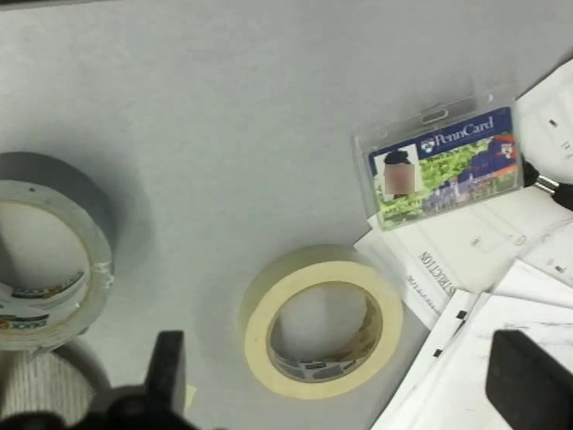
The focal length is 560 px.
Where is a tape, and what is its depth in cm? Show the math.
Pixel: (303, 378)
Opposite edges: (257, 378), (375, 270)
Apparent size = sqrt((375 - 257)^2 + (378 - 270)^2) = 160 px
Physical size: about 10.8 cm
Depth = focal length * physical size / apparent size = 560 * 10.8 / 160 = 37.8 cm
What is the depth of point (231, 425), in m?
0.440
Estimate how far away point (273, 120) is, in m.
0.330
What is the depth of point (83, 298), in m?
0.311
